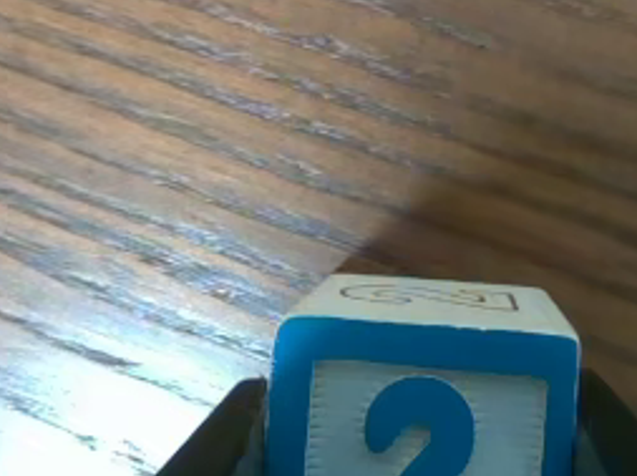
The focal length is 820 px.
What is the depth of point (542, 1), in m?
0.110
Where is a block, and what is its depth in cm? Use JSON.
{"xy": [424, 368], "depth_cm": 7.8}
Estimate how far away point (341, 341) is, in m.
0.078
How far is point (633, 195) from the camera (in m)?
0.108
